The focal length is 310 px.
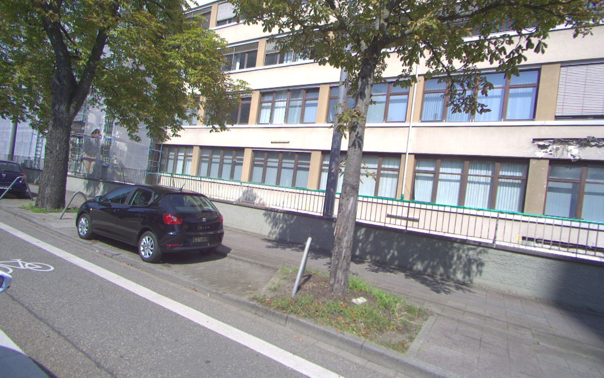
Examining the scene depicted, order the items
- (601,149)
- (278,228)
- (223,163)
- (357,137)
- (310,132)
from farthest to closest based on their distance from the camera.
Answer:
1. (223,163)
2. (310,132)
3. (601,149)
4. (278,228)
5. (357,137)

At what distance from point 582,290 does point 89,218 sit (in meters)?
10.7

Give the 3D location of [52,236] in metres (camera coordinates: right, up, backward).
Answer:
(-6.02, -0.89, -7.44)

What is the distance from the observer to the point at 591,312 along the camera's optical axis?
5966 mm

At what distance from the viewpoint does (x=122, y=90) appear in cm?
1025

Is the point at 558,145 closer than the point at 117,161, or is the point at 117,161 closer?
the point at 558,145

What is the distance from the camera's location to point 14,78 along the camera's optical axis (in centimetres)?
1687

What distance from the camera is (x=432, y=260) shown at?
25.3 ft

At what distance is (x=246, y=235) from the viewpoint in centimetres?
1036

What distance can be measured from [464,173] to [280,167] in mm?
11531

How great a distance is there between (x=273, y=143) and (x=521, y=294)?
57.7 feet

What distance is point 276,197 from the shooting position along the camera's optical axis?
2138cm

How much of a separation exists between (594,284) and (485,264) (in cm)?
187

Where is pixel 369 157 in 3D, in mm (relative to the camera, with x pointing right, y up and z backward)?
(3969, 2302, -18759)

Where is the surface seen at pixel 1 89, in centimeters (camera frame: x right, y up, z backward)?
(-1650, 568, -1699)

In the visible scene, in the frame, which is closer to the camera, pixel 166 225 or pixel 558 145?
pixel 166 225

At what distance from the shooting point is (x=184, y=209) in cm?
629

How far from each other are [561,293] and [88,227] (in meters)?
10.4

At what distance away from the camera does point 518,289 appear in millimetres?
6776

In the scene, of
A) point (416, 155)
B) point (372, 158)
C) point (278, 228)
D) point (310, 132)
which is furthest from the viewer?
point (310, 132)

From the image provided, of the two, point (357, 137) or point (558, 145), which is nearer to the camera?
point (357, 137)

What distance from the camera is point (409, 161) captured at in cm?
1700

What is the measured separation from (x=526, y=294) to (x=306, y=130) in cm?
1590
